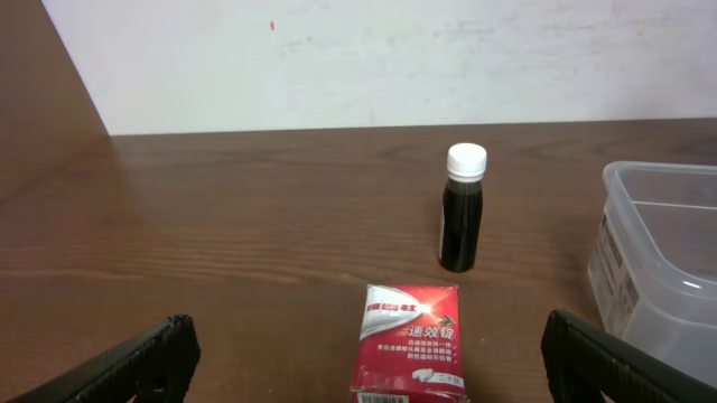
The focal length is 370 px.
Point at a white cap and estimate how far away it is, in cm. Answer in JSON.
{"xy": [466, 155], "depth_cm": 28.1}
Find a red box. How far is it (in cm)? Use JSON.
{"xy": [409, 364], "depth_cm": 22.1}
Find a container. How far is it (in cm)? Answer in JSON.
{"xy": [653, 259], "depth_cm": 19.5}
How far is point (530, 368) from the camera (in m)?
0.251
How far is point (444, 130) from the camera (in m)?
0.587
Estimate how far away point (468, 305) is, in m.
0.300
